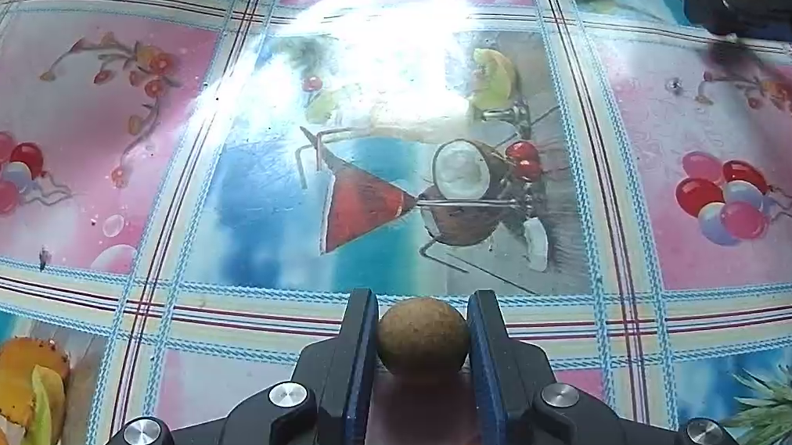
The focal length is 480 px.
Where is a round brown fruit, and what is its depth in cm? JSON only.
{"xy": [423, 335], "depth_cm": 10.6}
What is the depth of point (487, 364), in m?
0.09
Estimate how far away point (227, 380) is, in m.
0.12
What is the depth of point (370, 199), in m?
0.15
